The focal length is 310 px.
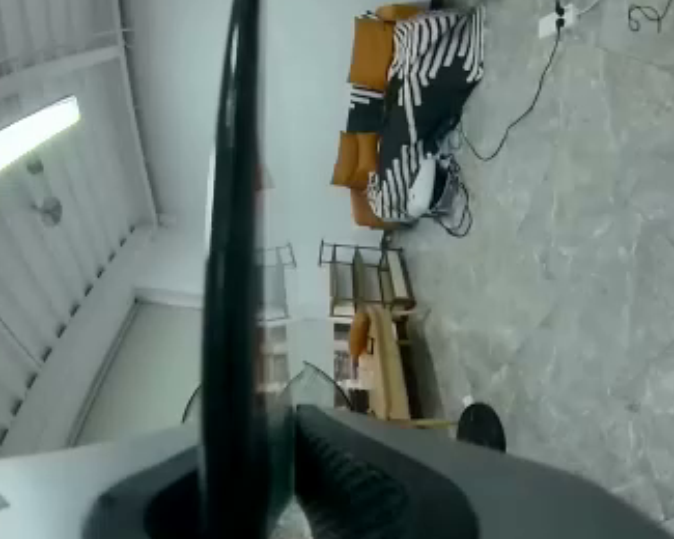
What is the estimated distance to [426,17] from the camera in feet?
5.354

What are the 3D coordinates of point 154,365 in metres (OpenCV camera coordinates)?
(-1.497, 0.830, 2.286)

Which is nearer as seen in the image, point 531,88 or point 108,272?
point 531,88

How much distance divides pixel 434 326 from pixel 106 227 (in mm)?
2999

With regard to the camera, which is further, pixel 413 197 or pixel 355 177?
pixel 355 177

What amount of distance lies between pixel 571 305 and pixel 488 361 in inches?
23.01

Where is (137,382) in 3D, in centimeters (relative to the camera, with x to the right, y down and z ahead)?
(-157.4, 94.1, 214.3)

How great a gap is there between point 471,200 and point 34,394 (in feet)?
10.621

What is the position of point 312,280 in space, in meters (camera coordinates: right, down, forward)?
(-0.238, 0.111, 3.027)

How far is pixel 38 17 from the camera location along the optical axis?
114.2cm

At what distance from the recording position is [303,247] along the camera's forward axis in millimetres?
3376

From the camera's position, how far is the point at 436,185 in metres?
1.989

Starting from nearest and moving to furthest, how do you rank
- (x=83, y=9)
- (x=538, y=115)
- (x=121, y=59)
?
(x=538, y=115)
(x=83, y=9)
(x=121, y=59)

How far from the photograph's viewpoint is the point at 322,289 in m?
2.972

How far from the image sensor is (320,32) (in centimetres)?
218.4

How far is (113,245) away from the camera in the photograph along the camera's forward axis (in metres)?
2.649

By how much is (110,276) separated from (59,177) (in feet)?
3.511

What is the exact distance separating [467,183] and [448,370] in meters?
1.138

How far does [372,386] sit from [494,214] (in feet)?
4.101

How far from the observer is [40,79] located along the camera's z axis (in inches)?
48.57

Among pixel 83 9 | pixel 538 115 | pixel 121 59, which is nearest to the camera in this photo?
pixel 538 115

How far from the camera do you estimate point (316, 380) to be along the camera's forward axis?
4.446ft
